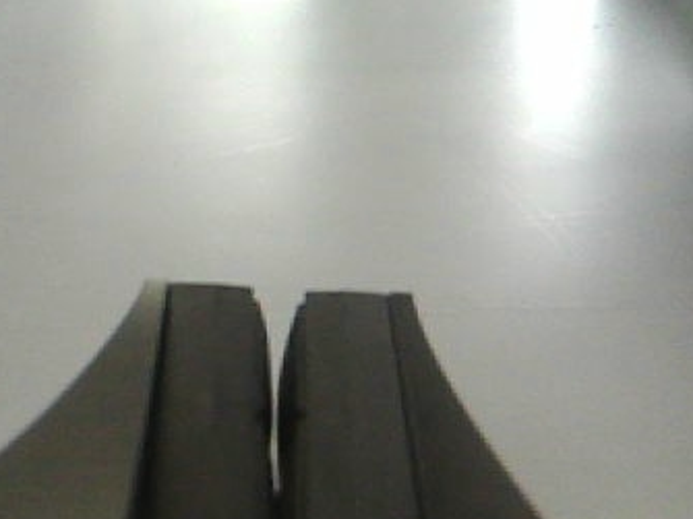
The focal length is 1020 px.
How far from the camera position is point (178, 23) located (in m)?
2.75

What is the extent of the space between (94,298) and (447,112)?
95.6cm

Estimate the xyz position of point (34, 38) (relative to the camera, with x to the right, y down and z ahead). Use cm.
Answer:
(-84.6, -59.7, 267.3)

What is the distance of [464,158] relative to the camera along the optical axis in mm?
2122

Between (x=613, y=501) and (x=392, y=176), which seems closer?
(x=613, y=501)

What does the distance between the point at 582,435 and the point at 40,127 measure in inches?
53.43

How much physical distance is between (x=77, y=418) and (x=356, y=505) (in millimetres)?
26

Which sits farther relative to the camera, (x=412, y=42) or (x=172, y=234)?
(x=412, y=42)

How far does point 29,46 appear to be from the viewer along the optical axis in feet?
8.59

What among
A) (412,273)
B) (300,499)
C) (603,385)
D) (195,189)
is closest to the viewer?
(300,499)

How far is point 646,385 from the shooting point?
1.58 m

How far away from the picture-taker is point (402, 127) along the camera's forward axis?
223.6cm

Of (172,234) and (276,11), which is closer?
(172,234)

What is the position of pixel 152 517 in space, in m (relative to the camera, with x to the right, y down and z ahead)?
(-0.016, 0.021, 0.087)

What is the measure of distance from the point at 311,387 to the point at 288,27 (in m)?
2.69

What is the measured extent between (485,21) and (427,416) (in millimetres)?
2742

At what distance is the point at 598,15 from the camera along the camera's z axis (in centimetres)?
275.5

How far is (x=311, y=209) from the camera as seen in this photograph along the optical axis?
6.425 feet

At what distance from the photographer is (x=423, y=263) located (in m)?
1.82

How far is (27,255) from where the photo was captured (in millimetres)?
1817

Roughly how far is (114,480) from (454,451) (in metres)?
0.03

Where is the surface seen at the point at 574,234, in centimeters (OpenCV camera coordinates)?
(40.6, -4.8, 189.8)

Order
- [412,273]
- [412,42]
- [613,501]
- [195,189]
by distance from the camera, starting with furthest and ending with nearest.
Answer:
[412,42], [195,189], [412,273], [613,501]
